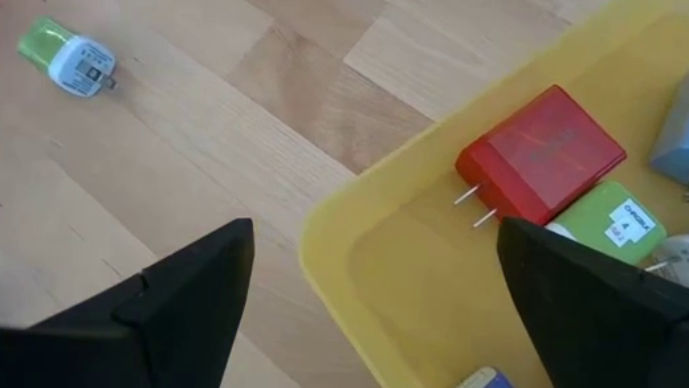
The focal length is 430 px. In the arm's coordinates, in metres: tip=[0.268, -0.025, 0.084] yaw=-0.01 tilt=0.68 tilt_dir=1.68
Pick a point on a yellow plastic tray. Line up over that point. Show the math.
Yellow plastic tray: at (400, 265)
Going straight down, the gripper lands at: (387, 270)
Error right in the image: about 0.007 m
Error up in the image: about 0.002 m
Image right, in the arm's axes = (cos(yaw), sin(yaw)) = (cos(-0.01), sin(-0.01)) = (1.000, -0.010)
Image up, in the arm's axes = (-sin(yaw), cos(yaw)) = (0.010, 1.000)
Move = error right * image right + error up * image up = 0.007 * (1.000, -0.010) + 0.002 * (0.010, 1.000) = (0.007, 0.002) m
Goal = tip + move = (0.268, -0.025) + (0.007, 0.002) = (0.275, -0.023) m
Distance to move = sqrt(0.007^2 + 0.002^2) = 0.007 m
Lined up before the move (within 0.02 m)? 0.007 < 0.02, so yes
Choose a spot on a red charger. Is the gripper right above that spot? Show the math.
Red charger: at (533, 164)
Going straight down, the gripper lands at: (387, 270)
Error right in the image: about 0.065 m
Error up in the image: about 0.042 m
Image right, in the arm's axes = (cos(yaw), sin(yaw)) = (cos(-0.01), sin(-0.01)) = (1.000, -0.010)
Image up, in the arm's axes = (-sin(yaw), cos(yaw)) = (0.010, 1.000)
Move = error right * image right + error up * image up = 0.065 * (1.000, -0.010) + 0.042 * (0.010, 1.000) = (0.065, 0.041) m
Goal = tip + move = (0.268, -0.025) + (0.065, 0.041) = (0.333, 0.016) m
Distance to move = sqrt(0.065^2 + 0.041^2) = 0.077 m
Lined up (within 0.02 m)? 0.077 >= 0.02, so no
